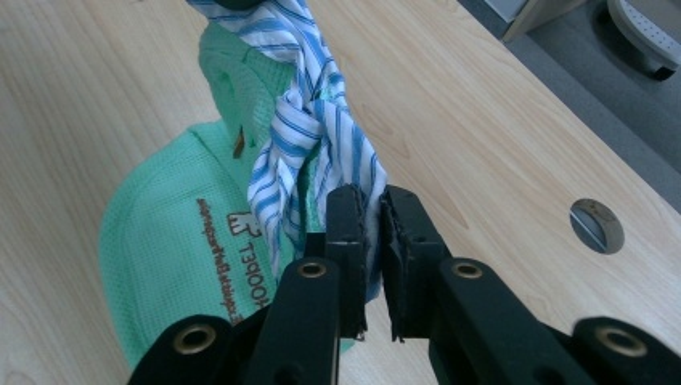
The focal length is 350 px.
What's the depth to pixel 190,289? 8.1 inches.
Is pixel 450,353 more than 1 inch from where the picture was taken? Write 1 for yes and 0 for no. 1
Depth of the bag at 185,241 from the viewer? 8.6 inches.
